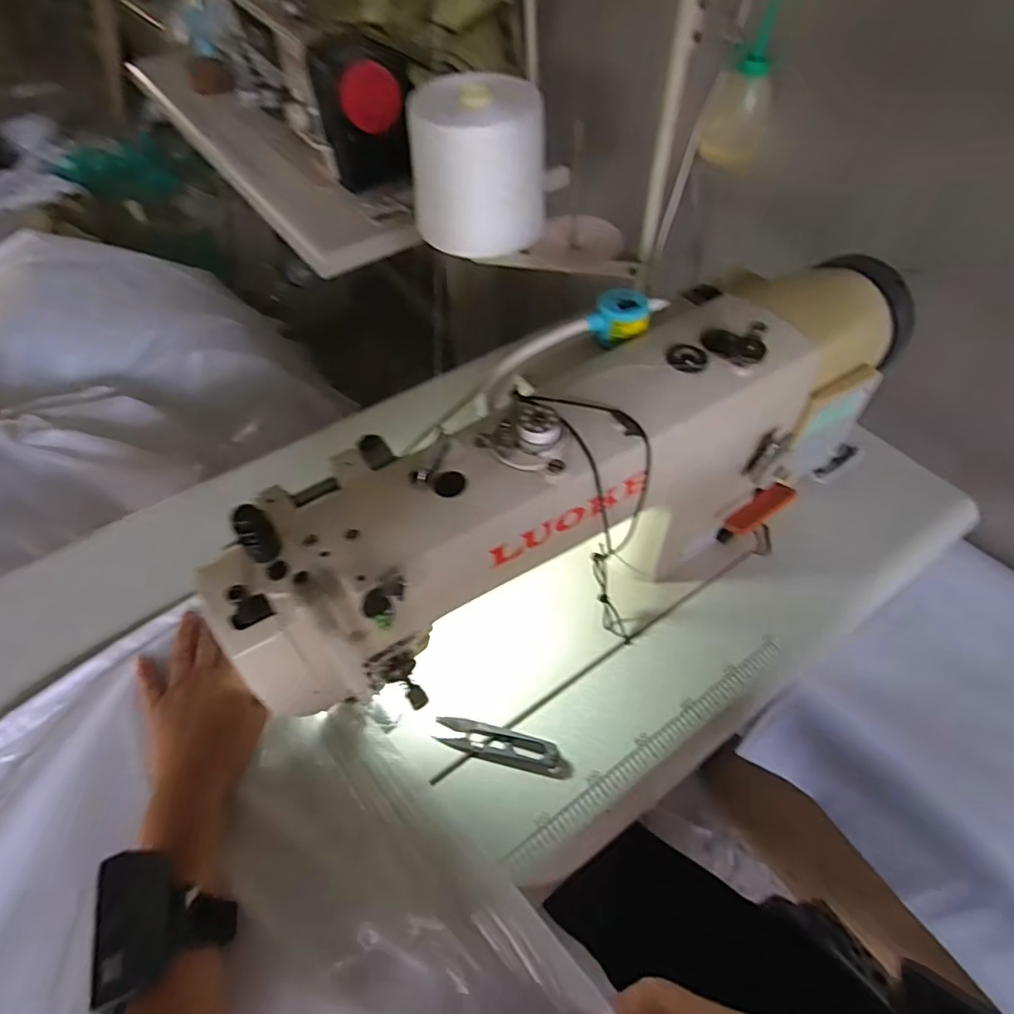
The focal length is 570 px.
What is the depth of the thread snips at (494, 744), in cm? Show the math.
Endpoints: (434, 738), (571, 771)
Actual size ≈ 11.4 cm
Apparent size = √((571 - 434)² + (771 - 738)²) = 141 px
Depth = focal length · actual size / apparent size = 570 · 11.4 / 141 = 46.1 cm
